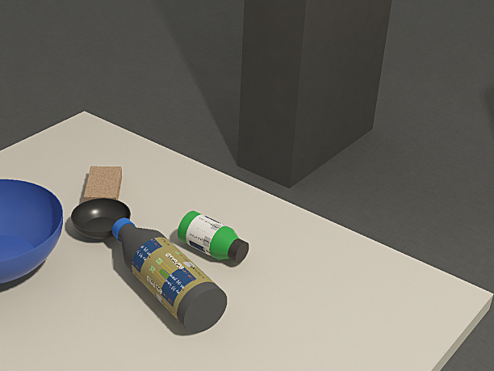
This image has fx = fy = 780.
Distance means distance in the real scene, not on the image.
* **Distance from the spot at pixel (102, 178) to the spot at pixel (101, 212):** 7.4 cm
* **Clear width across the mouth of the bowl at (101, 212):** 8.1 cm
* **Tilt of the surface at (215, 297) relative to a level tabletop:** 90 degrees
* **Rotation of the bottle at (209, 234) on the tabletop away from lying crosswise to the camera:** 36 degrees
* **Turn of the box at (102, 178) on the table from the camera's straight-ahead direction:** 4 degrees
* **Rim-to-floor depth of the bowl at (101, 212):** 2.2 cm
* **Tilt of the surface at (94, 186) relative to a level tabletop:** 0 degrees
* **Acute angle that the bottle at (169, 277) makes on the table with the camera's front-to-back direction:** 39 degrees
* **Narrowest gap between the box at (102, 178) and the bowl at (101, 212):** 1.2 cm
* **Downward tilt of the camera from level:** 33 degrees
